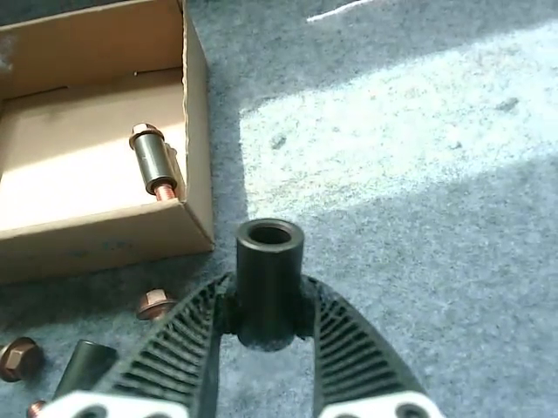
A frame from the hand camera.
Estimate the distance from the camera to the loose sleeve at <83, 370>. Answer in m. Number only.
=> 0.180
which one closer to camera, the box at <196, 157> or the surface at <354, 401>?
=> surface at <354, 401>
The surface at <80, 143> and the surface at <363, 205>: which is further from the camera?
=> surface at <80, 143>
